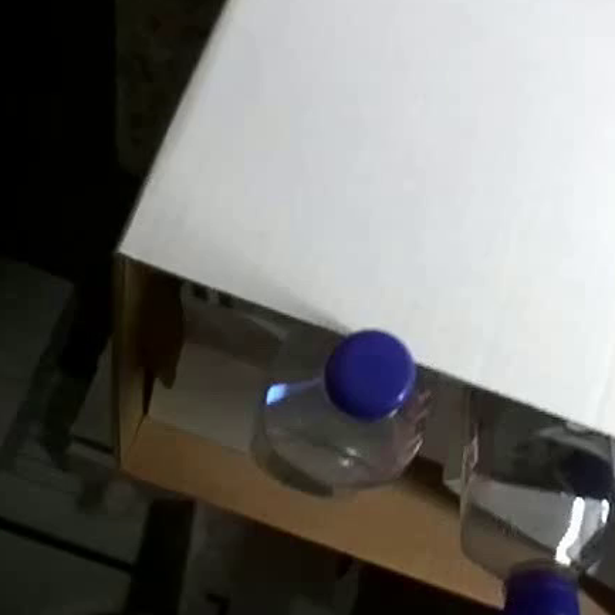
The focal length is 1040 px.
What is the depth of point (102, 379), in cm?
320.5
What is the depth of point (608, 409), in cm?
38.4
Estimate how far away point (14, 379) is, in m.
3.360
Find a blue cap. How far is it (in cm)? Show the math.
Pixel: (368, 361)
Opposite edges: (325, 375), (415, 375)
Apparent span = 415 − 325 = 90 px
Actual span ≈ 3.0 cm
Depth = focal length × actual span / apparent span = 1040 × 3.0 / 90 = 34.7 cm
